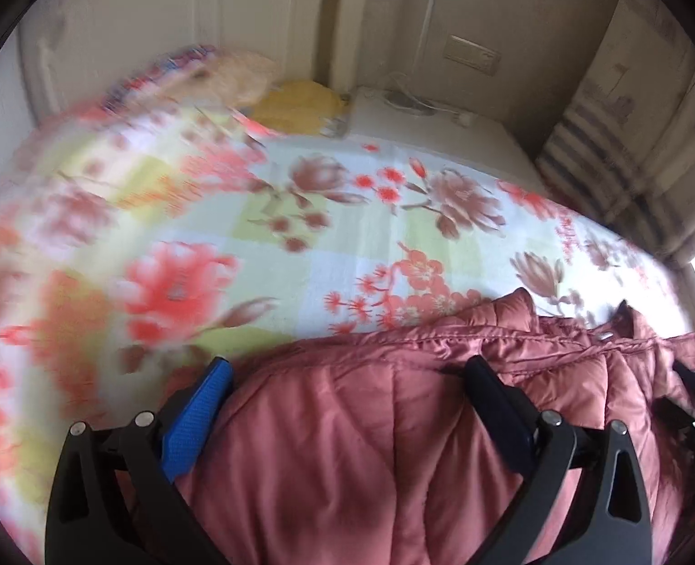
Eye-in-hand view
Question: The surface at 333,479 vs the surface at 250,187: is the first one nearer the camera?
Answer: yes

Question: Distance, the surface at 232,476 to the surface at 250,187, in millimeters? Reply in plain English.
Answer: The estimated distance from the surface at 250,187 to the surface at 232,476 is 191 millimetres.

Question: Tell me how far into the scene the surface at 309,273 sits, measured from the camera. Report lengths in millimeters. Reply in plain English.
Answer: Looking through the camera, the surface at 309,273 is about 164 millimetres away.

